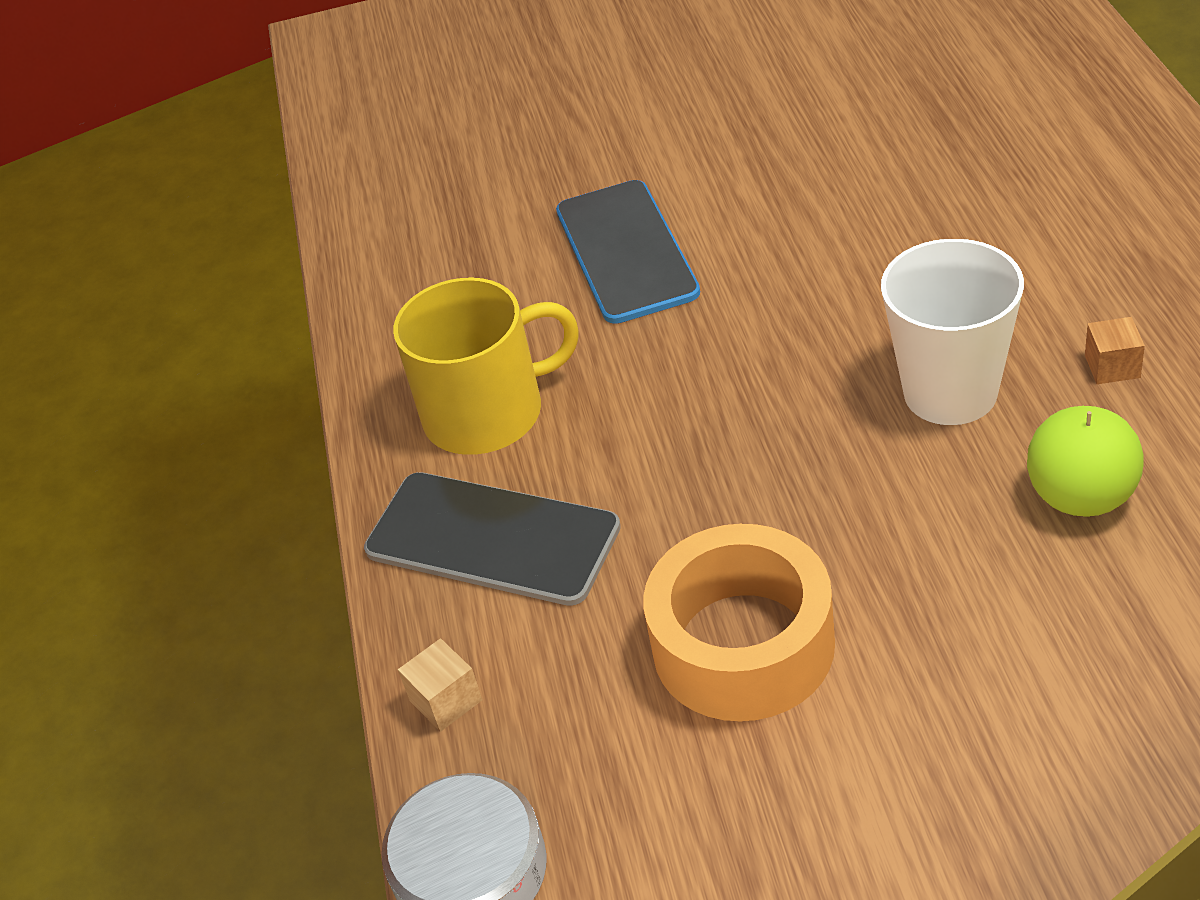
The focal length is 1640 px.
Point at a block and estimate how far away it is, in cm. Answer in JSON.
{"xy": [1114, 350], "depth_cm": 106.2}
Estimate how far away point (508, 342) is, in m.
1.073
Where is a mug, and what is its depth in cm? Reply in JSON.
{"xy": [484, 382], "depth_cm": 107.7}
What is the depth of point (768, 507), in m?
1.049
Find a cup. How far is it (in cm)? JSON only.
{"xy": [951, 296], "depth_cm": 108.2}
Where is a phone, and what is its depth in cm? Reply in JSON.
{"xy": [627, 252], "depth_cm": 123.5}
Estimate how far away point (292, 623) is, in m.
2.262
